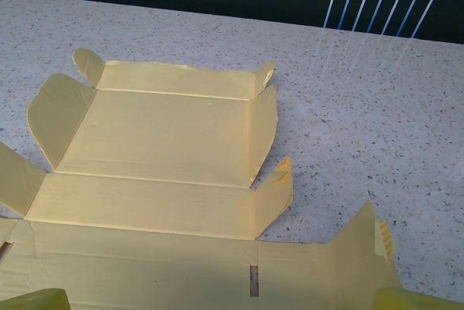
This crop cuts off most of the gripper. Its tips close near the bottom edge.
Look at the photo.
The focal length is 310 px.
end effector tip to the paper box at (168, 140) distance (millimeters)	170
